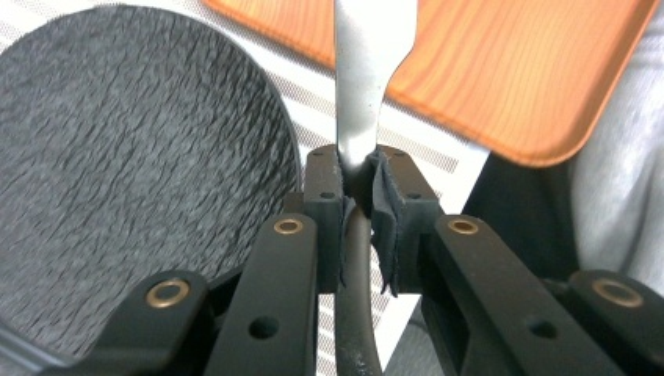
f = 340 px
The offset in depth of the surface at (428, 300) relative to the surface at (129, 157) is -13.0 centimetres.
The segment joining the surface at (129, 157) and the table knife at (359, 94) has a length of 17.8 centimetres.
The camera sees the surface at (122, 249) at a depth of 20.7 centimetres.
